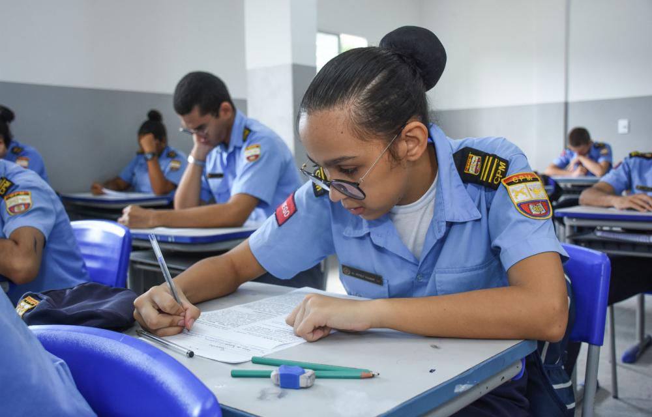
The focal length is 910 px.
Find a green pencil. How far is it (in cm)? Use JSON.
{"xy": [317, 374], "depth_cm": 100.7}
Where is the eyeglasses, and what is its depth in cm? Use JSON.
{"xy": [343, 184], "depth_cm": 120.5}
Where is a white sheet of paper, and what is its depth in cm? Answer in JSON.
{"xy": [245, 328], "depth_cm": 119.2}
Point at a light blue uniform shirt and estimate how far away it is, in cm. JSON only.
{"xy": [447, 247], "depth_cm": 128.4}
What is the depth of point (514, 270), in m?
1.197
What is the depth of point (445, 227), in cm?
127.7
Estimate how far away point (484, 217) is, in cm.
128.0
